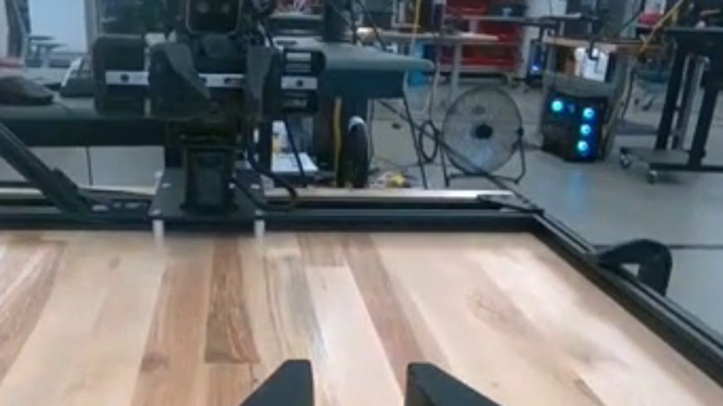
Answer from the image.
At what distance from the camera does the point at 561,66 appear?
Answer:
192.0 inches
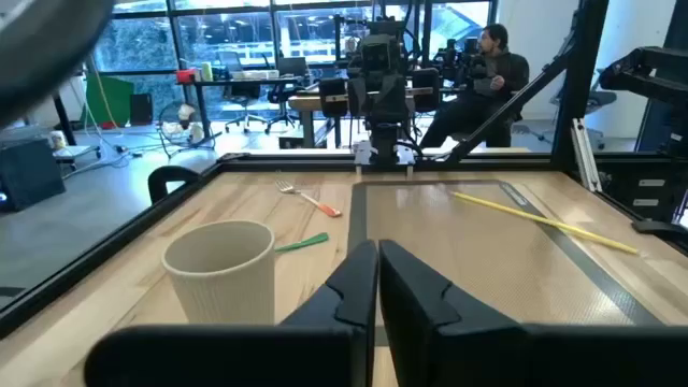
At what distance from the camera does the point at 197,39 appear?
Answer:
157.8 inches
